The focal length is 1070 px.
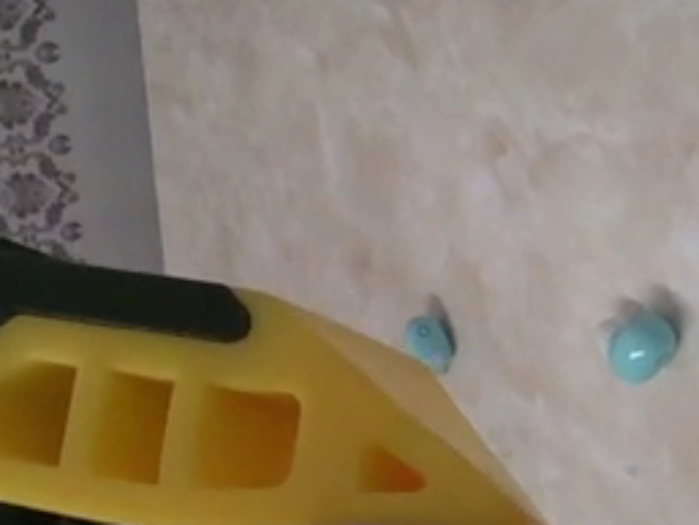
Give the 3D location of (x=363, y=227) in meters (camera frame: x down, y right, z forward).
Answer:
(-0.014, 0.006, 0.438)

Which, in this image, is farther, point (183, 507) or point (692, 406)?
point (692, 406)

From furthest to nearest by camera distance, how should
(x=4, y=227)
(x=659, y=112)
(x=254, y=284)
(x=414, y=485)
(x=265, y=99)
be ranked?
1. (x=4, y=227)
2. (x=254, y=284)
3. (x=265, y=99)
4. (x=659, y=112)
5. (x=414, y=485)

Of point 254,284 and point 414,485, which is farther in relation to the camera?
point 254,284

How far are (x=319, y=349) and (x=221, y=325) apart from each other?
11 millimetres

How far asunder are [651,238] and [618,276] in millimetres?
19

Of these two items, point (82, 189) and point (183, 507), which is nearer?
point (183, 507)

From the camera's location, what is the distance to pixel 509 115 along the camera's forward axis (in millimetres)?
335

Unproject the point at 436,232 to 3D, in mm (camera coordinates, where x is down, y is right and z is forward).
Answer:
(-11, 32, 388)

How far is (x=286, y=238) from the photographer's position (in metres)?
0.514

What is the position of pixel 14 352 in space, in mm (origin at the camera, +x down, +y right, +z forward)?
(10, -36, 117)

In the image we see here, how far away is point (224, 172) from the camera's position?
22.38 inches

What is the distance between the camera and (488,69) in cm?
34.1

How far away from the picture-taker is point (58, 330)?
0.381 feet

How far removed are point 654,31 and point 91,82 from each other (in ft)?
1.672

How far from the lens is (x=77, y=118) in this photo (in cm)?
71.7

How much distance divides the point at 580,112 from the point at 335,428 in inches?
8.66

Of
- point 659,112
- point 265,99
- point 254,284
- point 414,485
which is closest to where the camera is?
point 414,485

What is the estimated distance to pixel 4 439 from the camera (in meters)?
0.115

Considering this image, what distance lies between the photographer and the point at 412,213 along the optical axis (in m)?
0.402

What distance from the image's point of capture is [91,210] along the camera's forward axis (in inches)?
29.06

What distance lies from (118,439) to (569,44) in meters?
0.225
